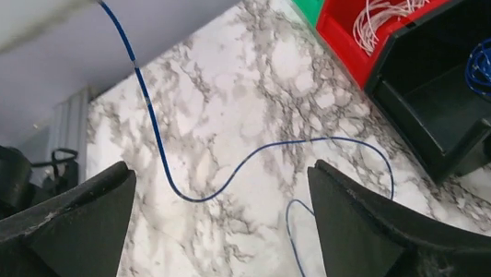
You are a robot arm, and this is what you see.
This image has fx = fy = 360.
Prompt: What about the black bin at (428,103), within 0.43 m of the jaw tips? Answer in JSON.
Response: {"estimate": true}

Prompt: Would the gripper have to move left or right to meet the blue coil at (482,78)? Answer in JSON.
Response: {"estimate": "right"}

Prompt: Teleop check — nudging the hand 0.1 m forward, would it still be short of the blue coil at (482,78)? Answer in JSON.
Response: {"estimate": true}

